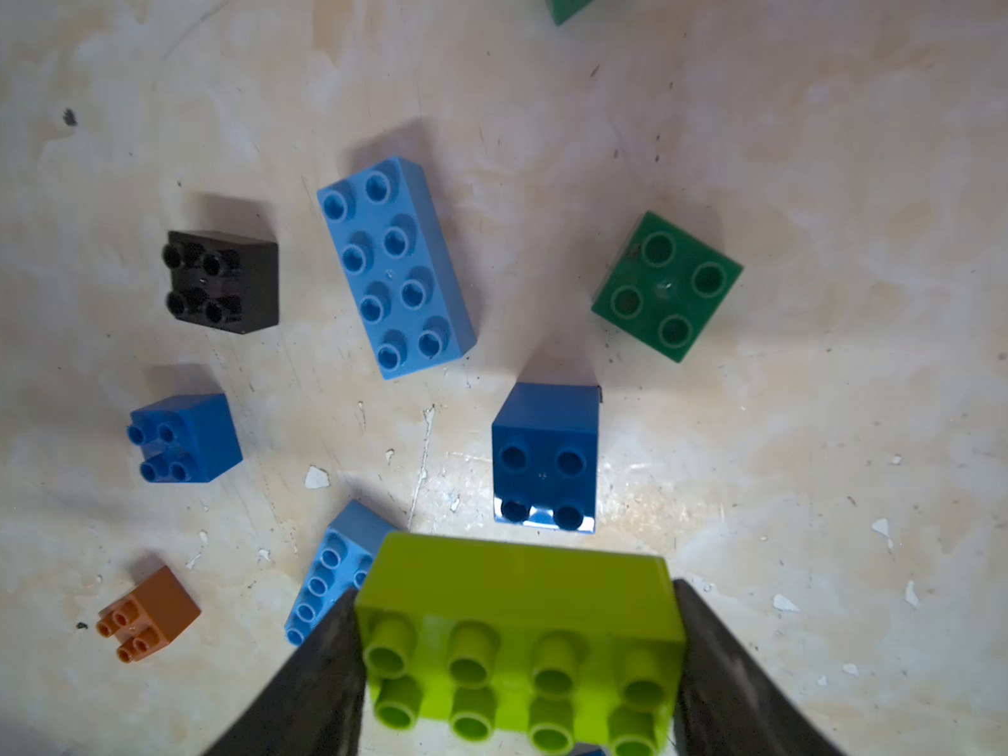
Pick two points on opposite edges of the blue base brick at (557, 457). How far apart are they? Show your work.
Physical span ≈ 3.0 cm
Opposite edges: (494, 455), (597, 459)
Span in the image = sqrt((597 - 494)^2 + (459 - 455)^2) = 103 px
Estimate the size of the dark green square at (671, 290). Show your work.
Physical span ≈ 3.2 cm
Opposite edges: (619, 259), (711, 315)
Span in the image = sqrt((711 - 619)^2 + (315 - 259)^2) = 108 px
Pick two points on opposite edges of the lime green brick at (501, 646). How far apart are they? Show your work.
Physical span ≈ 6.2 cm
Opposite edges: (361, 634), (681, 663)
Span in the image = sqrt((681 - 361)^2 + (663 - 634)^2) = 321 px
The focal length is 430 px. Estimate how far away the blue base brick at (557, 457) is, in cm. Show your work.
Depth = focal length * physical span / span in the image = 430 * 3.0 / 103 = 12.5 cm
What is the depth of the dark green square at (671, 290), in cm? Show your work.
Depth = focal length * physical span / span in the image = 430 * 3.2 / 108 = 12.7 cm
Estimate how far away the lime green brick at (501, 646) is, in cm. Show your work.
Depth = focal length * physical span / span in the image = 430 * 6.2 / 321 = 8.3 cm
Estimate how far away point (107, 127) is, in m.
0.172
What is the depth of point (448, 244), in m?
0.157
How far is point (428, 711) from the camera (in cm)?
8.8
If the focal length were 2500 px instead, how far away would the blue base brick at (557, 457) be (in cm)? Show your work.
Depth = focal length * physical span / span in the image = 2500 * 3.0 / 103 = 72.8 cm
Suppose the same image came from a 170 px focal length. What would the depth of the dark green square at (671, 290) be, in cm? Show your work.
Depth = focal length * physical span / span in the image = 170 * 3.2 / 108 = 5.0 cm
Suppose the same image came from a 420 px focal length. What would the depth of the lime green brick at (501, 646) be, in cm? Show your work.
Depth = focal length * physical span / span in the image = 420 * 6.2 / 321 = 8.1 cm
